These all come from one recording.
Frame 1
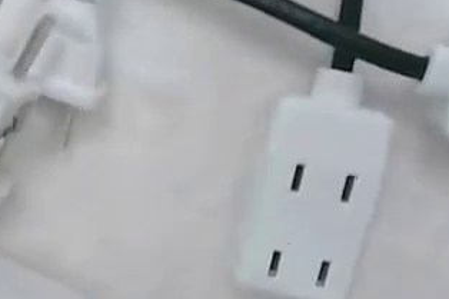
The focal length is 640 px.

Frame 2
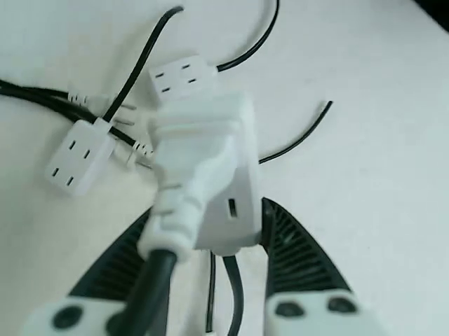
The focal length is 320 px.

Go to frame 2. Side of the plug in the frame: left.
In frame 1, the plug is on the right.
